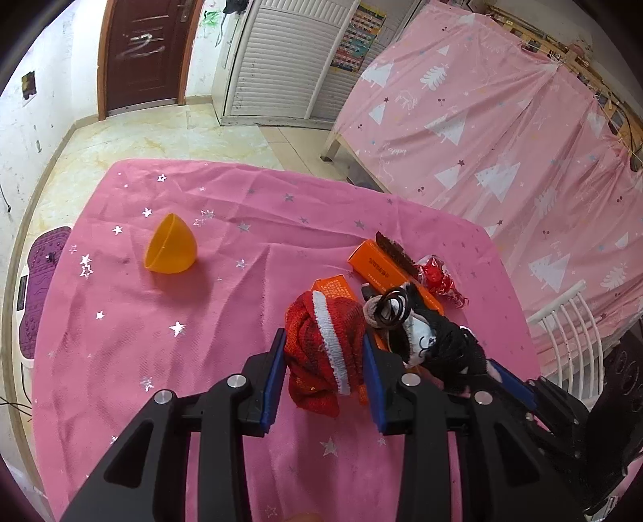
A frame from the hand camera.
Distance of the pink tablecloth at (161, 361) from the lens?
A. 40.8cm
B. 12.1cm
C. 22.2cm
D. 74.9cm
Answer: B
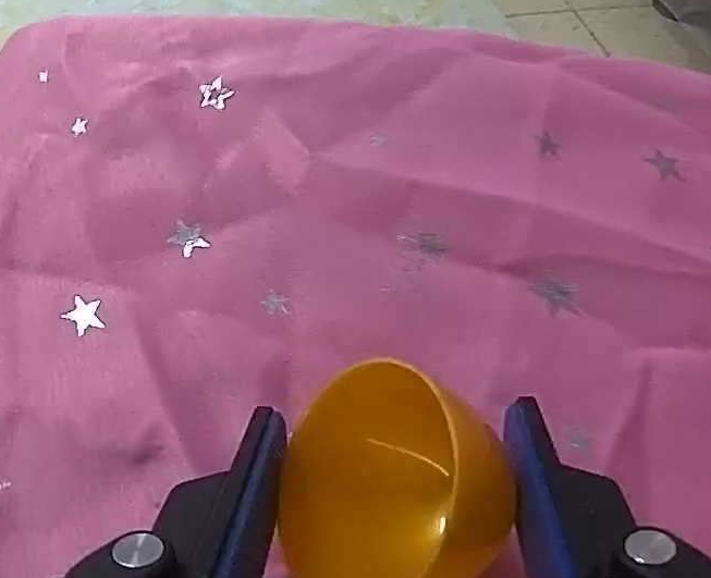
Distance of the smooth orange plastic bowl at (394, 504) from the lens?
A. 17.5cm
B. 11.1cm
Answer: B
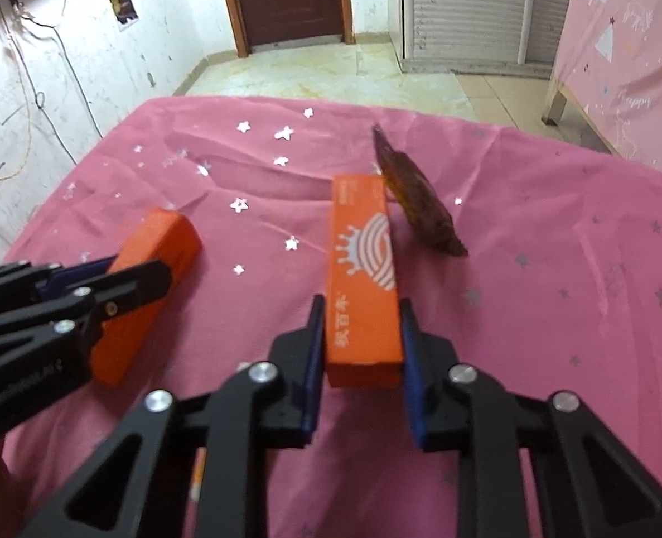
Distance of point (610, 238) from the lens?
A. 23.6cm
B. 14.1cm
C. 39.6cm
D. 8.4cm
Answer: B
